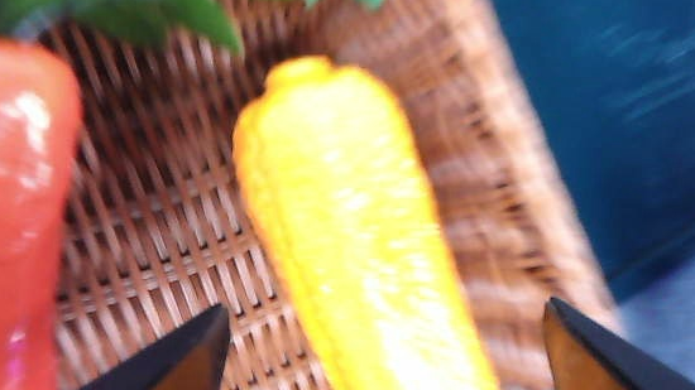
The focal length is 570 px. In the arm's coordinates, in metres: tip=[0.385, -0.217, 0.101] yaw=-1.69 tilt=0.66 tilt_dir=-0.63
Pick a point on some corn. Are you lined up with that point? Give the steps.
Corn: pixel (365, 306)
Going straight down, the gripper lands at: (360, 313)
Error right in the picture ~ 0.002 m
Error up in the picture ~ 0.001 m
Picture right, in the arm's axes = (cos(yaw), sin(yaw)) = (cos(-1.69), sin(-1.69)) = (-0.119, -0.993)
Picture up, in the arm's axes = (-sin(yaw), cos(yaw)) = (0.993, -0.119)
Move = error right * picture right + error up * picture up = 0.002 * (-0.119, -0.993) + 0.001 * (0.993, -0.119) = (0.001, -0.002) m
Target = tip + move = (0.385, -0.217) + (0.001, -0.002) = (0.386, -0.219) m
Length of the move = sqrt(0.001**2 + (-0.002)**2) = 0.002 m
Lined up (within 0.02 m)? 0.002 < 0.02, so yes
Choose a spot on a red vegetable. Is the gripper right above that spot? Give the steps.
Red vegetable: pixel (13, 229)
Going straight down, the gripper lands at: (360, 313)
Error right in the picture ~ -0.078 m
Error up in the picture ~ 0.019 m
Picture right, in the arm's axes = (cos(yaw), sin(yaw)) = (cos(-1.69), sin(-1.69)) = (-0.119, -0.993)
Picture up, in the arm's axes = (-sin(yaw), cos(yaw)) = (0.993, -0.119)
Move = error right * picture right + error up * picture up = -0.078 * (-0.119, -0.993) + 0.019 * (0.993, -0.119) = (0.028, 0.075) m
Target = tip + move = (0.385, -0.217) + (0.028, 0.075) = (0.413, -0.142) m
Length of the move = sqrt(0.028**2 + 0.075**2) = 0.080 m
Lined up (within 0.02 m)? 0.080 >= 0.02, so no
